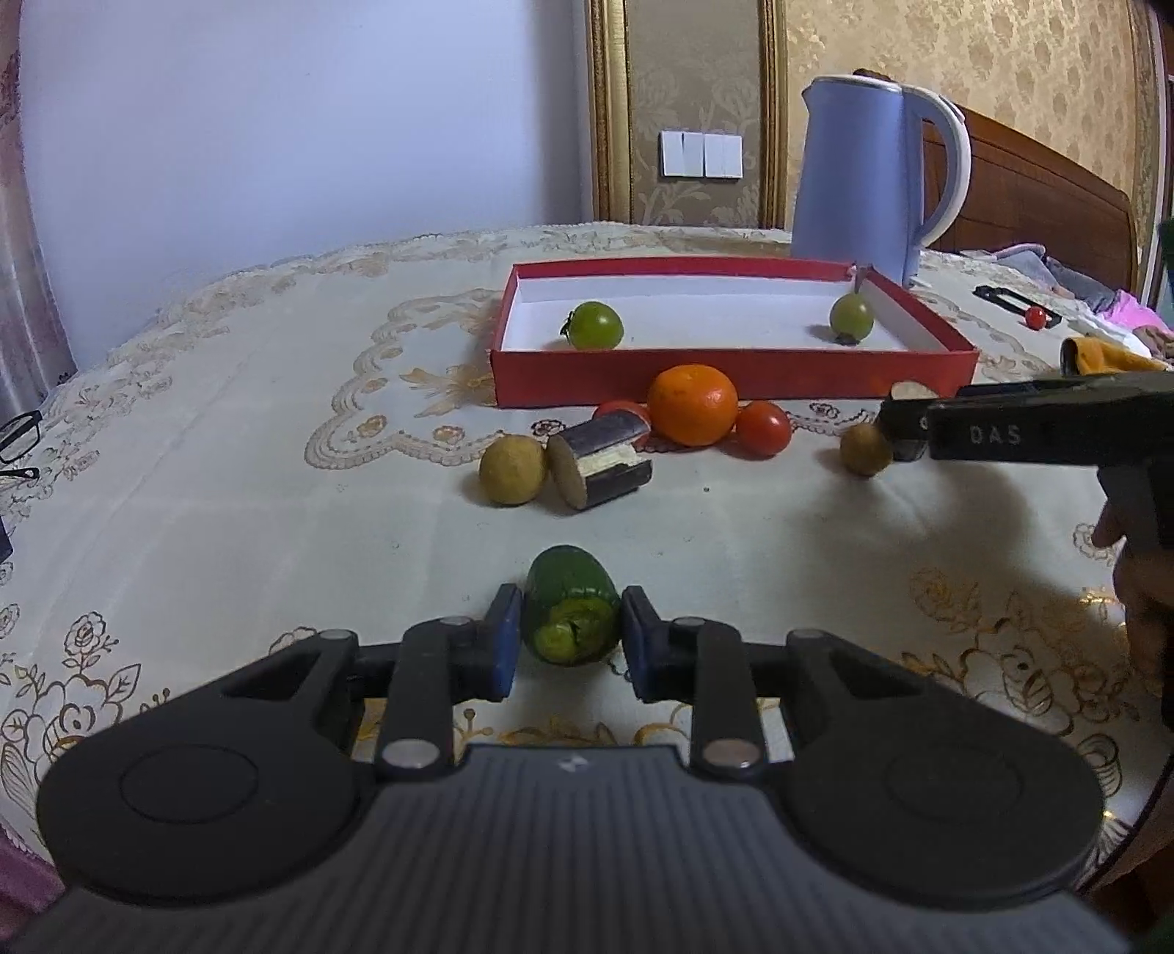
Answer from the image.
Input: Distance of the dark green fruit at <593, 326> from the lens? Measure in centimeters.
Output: 33.3
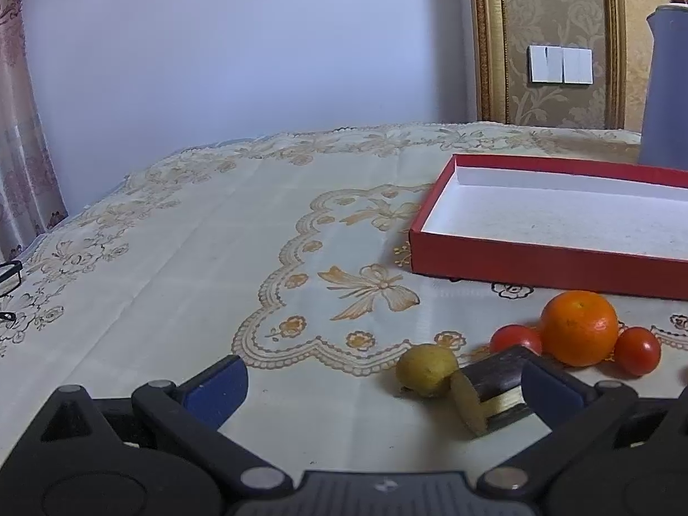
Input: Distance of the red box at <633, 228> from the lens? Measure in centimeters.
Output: 32.6
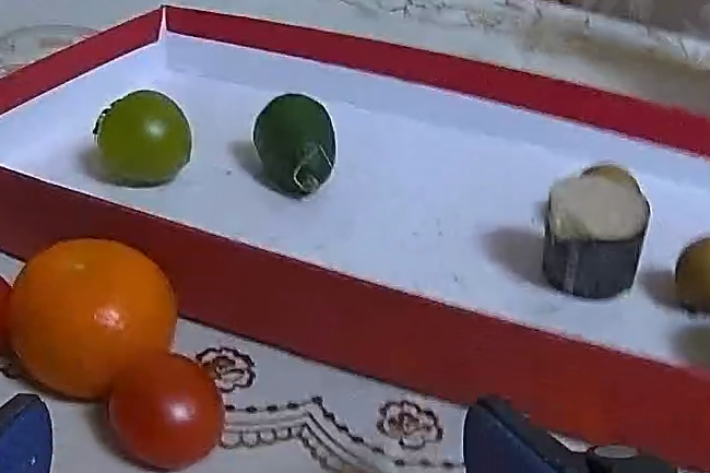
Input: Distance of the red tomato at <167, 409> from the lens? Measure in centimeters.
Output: 18.1
